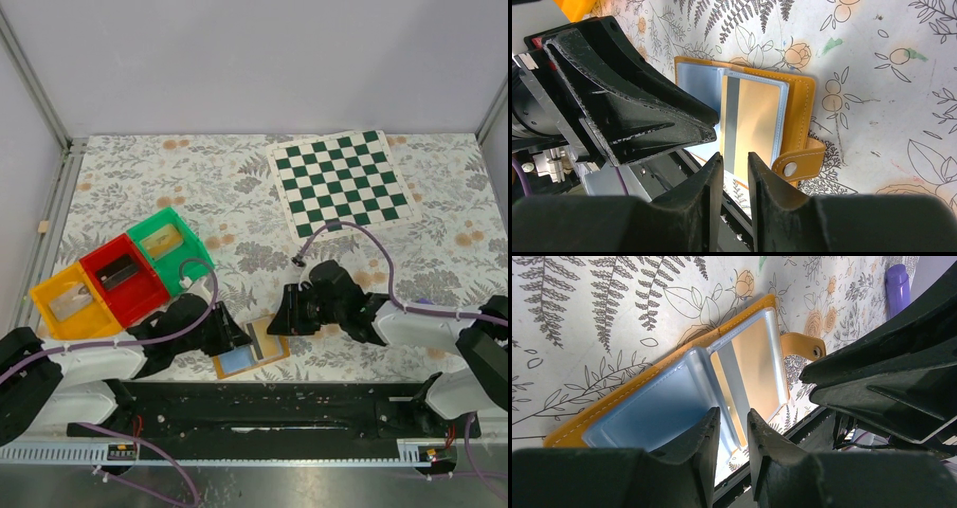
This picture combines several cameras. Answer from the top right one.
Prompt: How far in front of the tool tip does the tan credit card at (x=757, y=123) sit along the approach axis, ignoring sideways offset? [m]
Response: 0.029m

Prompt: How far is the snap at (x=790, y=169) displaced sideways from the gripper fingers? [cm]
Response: right by 3.3cm

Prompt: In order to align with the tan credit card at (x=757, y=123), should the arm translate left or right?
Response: right

